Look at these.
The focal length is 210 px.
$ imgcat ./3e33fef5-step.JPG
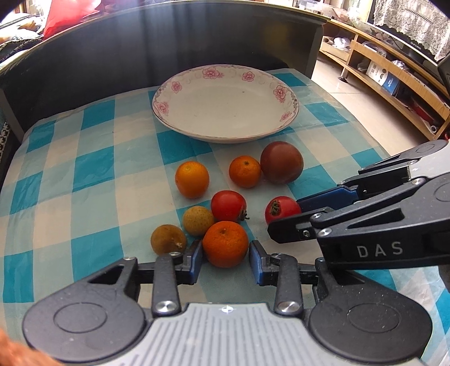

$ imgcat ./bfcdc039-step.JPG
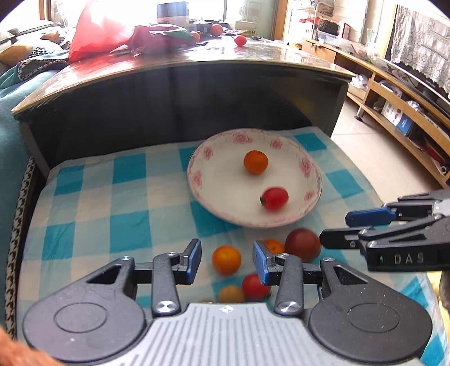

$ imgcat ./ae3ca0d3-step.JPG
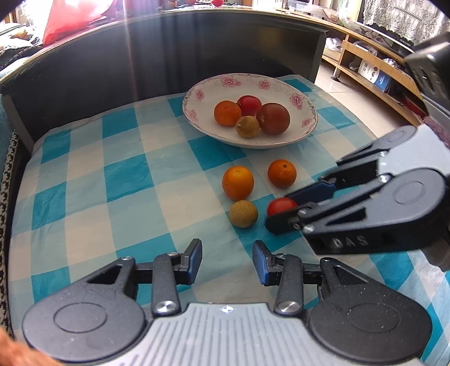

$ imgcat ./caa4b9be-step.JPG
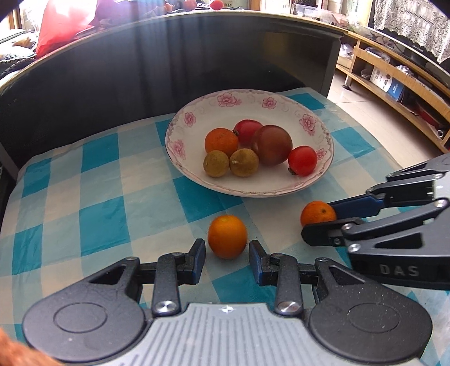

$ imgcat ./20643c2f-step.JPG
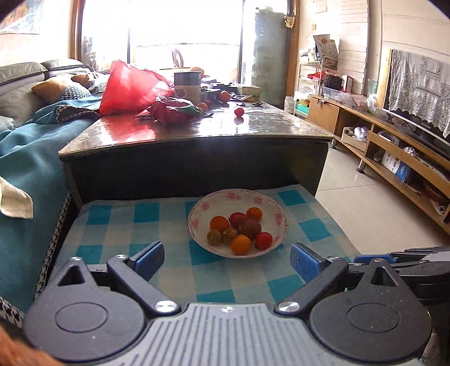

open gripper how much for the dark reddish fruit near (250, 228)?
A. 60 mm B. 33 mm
B
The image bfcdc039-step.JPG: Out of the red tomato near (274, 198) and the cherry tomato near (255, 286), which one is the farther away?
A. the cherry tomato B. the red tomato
B
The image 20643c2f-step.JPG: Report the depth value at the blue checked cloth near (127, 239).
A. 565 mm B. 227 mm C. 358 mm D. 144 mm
C
